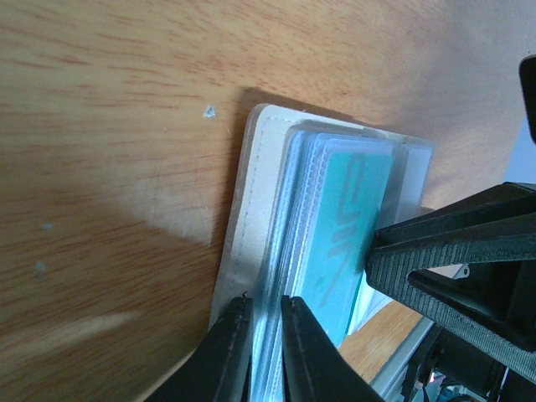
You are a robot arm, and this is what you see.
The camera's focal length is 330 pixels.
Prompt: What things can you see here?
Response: A card holder with clear sleeves, a wooden surface, black gripper parts

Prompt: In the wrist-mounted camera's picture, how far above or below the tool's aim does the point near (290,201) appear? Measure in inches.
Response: Up: 1.3 in.

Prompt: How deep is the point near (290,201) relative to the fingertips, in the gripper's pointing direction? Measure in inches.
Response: 0.4 in.

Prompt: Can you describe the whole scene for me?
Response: A pale card holder with stitched edges and clear plastic pockets lies on a wood-grain surface, with a teal card showing inside. Black gripper parts reach in from the right and the bottom. Some dark items and what looks like cabling are visible in the lower right corner.

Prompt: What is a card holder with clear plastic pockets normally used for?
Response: It is used to store and protect cards while keeping them visible.

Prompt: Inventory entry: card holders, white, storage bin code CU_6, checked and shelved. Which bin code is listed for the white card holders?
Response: CU_6

